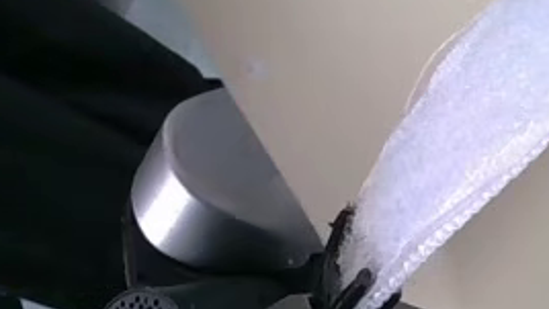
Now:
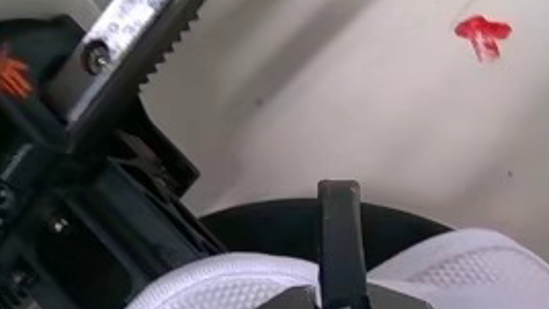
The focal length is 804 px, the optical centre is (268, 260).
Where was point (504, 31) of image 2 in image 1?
out of view
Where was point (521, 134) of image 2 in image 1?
out of view
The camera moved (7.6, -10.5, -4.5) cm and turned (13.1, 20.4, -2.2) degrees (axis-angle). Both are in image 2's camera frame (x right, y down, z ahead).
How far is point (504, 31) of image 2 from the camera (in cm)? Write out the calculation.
Same point in image 1: out of view, so can't triangulate
Estimated depth ≈ 18.2 cm
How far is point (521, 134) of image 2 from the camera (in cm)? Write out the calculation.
Same point in image 1: out of view, so can't triangulate
Estimated depth ≈ 17.3 cm
